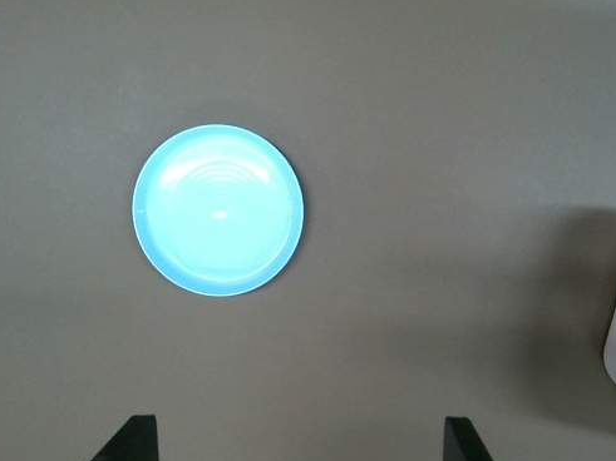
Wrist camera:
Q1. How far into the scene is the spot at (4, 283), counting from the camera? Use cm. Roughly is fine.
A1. about 57 cm

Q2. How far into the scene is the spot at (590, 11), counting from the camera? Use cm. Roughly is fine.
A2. about 52 cm

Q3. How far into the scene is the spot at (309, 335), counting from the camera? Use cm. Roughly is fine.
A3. about 56 cm

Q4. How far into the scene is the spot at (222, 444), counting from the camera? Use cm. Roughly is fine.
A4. about 57 cm

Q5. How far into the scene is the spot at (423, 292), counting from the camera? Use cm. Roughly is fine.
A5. about 55 cm

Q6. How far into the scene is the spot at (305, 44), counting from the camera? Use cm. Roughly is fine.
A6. about 54 cm

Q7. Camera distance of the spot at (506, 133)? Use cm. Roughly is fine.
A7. about 53 cm

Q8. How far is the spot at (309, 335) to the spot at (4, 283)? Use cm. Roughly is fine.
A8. about 36 cm

